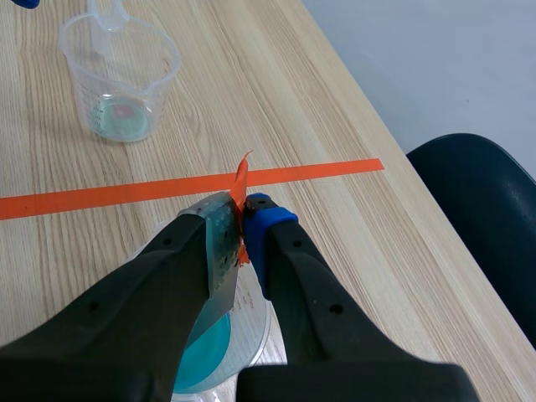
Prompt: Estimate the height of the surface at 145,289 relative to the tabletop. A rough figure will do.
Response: 0.20 m

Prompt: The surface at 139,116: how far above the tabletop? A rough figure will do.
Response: 0.05 m

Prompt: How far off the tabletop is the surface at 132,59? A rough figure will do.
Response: 0.04 m

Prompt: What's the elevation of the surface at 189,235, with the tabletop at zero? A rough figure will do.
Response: 0.19 m

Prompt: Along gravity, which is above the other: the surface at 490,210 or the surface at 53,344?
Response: the surface at 53,344

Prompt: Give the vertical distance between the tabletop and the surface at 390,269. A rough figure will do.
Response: 0.00 m

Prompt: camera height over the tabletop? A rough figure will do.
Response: 0.28 m

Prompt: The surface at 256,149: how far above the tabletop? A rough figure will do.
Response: 0.00 m

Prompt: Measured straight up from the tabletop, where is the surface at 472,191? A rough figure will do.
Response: 0.03 m

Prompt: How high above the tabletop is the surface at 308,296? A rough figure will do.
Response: 0.22 m

